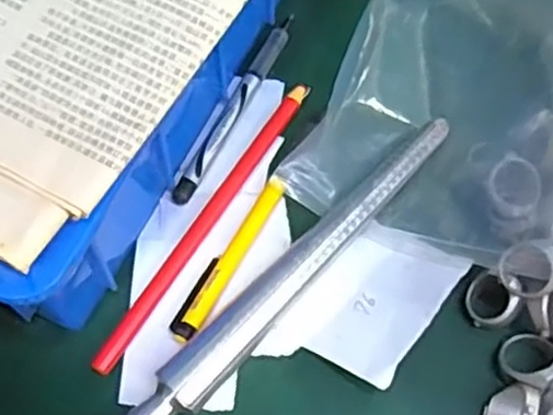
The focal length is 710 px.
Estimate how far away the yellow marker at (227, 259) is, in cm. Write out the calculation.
Opposite edges: (280, 178), (177, 340)
True span across the view ≈ 8.6 cm
Apparent span = sqrt((280 - 177)^2 + (340 - 178)^2) = 192 px
Distance = focal length * true span / apparent span = 710 * 8.6 / 192 = 31.8 cm
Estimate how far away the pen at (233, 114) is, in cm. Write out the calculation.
Opposite edges: (292, 14), (174, 203)
True span across the view ≈ 11.0 cm
Apparent span = sqrt((292 - 174)^2 + (203 - 14)^2) = 223 px
Distance = focal length * true span / apparent span = 710 * 11.0 / 223 = 35.0 cm
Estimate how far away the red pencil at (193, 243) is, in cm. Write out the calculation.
Opposite edges: (306, 86), (95, 372)
True span across the view ≈ 16.4 cm
Apparent span = sqrt((306 - 95)^2 + (372 - 86)^2) = 355 px
Distance = focal length * true span / apparent span = 710 * 16.4 / 355 = 32.8 cm
